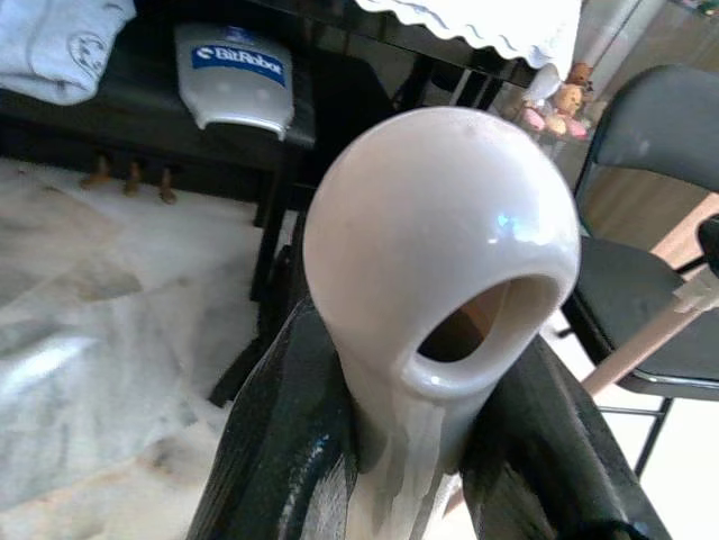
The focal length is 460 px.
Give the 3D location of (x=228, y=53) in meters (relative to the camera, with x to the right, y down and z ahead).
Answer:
(-0.219, -0.345, 0.730)

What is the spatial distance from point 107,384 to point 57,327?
0.154 meters

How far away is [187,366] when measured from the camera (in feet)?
2.918

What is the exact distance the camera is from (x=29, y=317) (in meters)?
0.854

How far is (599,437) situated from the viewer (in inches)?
2.44

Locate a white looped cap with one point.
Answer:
(445, 259)

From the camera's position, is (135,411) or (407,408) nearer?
(407,408)

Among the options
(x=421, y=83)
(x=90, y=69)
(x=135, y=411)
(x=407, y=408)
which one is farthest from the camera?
(x=421, y=83)

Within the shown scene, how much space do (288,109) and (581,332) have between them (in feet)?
2.034

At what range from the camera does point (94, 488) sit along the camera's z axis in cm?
72.0

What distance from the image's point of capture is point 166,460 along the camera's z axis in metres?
0.776

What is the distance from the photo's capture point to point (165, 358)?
88.7cm

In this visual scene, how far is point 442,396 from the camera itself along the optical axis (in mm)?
58

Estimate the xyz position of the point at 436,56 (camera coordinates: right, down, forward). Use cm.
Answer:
(11.5, -34.3, 73.8)

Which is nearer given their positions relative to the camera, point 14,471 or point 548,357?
point 548,357

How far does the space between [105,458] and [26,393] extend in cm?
18.1

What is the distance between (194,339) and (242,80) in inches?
20.17

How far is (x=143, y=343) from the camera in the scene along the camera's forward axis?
2.922 feet
